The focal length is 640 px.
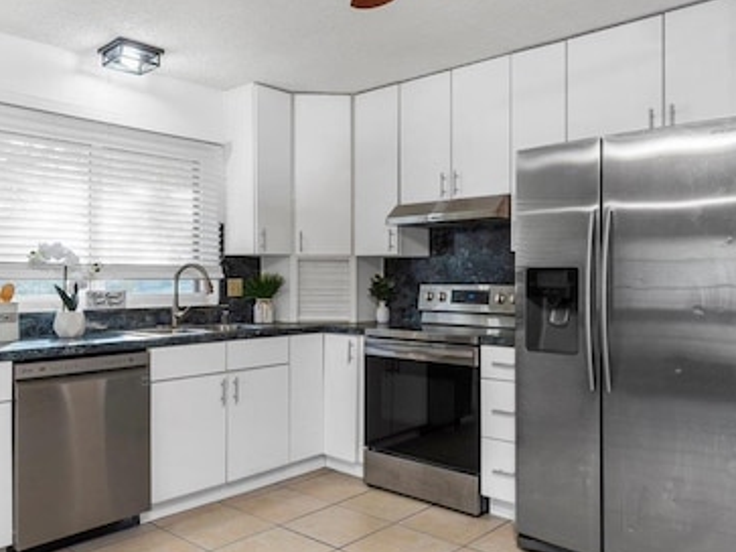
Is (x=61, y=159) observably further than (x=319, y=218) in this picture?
No

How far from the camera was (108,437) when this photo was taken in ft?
9.85

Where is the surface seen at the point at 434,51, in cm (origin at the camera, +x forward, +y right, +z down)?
(361, 37, -125)

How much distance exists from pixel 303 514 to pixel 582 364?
65.5 inches

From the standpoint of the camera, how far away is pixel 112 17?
9.97 ft

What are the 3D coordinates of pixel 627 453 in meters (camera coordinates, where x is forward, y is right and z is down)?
(2.61, 1.04, 0.71)

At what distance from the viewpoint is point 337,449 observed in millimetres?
4068

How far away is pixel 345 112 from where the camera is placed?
14.4ft

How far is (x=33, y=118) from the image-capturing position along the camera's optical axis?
3409 millimetres

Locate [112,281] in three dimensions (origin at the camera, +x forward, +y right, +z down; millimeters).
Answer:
(3758, -1509, 31)

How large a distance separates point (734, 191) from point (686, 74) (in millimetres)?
882

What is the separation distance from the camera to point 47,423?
2.80 meters

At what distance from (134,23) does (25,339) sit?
1.67 metres

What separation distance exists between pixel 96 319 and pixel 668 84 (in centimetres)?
321

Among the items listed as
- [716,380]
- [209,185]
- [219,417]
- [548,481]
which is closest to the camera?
[716,380]

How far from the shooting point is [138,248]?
3877mm

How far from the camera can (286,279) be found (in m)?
4.42

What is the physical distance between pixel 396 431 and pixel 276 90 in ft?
7.64

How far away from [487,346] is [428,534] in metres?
0.97

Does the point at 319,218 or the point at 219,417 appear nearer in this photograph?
the point at 219,417

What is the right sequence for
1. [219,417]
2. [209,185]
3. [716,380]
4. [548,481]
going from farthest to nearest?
[209,185], [219,417], [548,481], [716,380]

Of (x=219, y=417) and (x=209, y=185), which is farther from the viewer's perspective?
(x=209, y=185)

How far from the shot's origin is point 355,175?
14.3 ft
